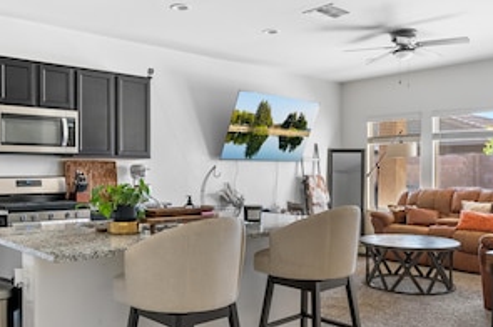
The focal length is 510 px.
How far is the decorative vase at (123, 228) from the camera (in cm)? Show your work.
Endpoints: (106, 228), (139, 228)
Real size ≈ 17.2 cm
Size in the image = 139 - 106 = 33 px
Distance = focal length · real size / size in the image = 510 · 17.2 / 33 = 265.8 cm
